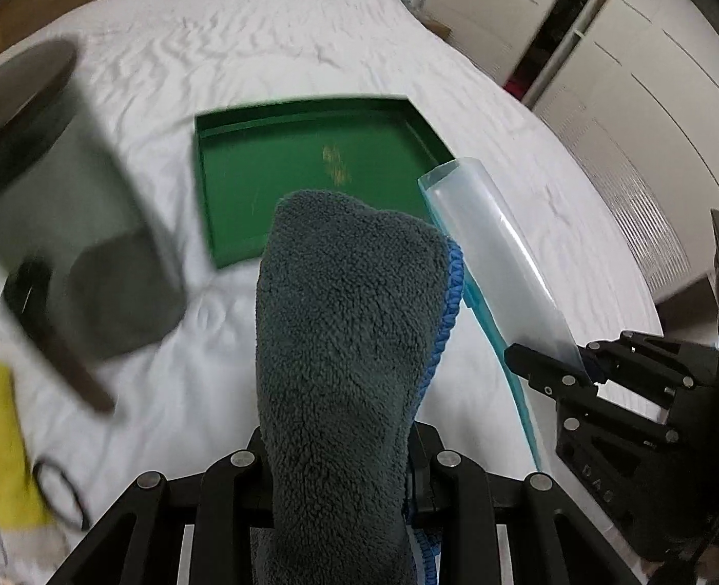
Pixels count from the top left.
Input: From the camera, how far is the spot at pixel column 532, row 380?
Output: 152 mm.
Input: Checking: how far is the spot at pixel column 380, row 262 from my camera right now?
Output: 79 mm.
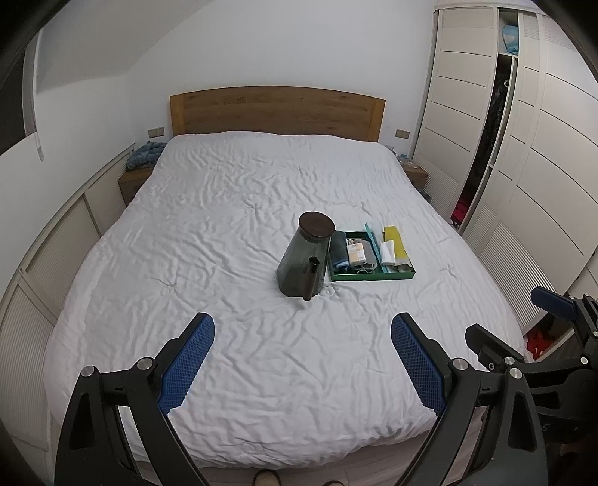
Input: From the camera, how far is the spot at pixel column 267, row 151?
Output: 1325 mm.
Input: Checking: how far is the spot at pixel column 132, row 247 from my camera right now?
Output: 674 mm.
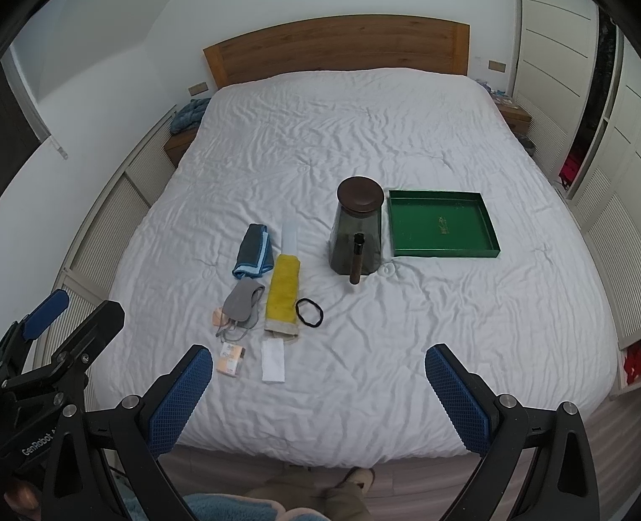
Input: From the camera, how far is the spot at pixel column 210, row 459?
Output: 767 mm.
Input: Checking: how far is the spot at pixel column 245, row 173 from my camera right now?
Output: 890 mm.
